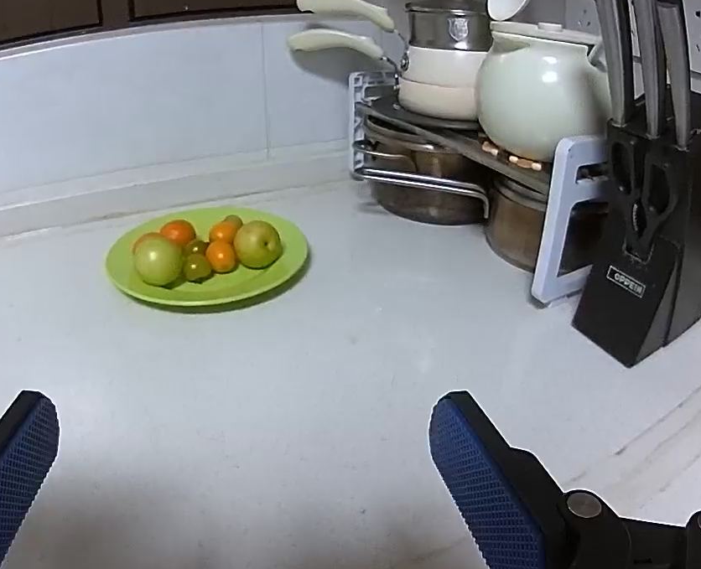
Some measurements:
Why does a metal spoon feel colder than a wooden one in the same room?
Metal conducts heat away from your hand faster than wood does.
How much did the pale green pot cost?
The photo can't tell me that.
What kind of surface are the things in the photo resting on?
They are resting on a white kitchen countertop.
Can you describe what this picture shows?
A plate of green and orange fruit sits on a white counter, with pots on a rack and a black block of knives to the right, and two blue-padded gripper fingers in the foreground.
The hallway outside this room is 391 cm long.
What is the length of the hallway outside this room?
391 cm
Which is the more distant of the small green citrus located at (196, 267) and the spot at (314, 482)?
small green citrus located at (196, 267)
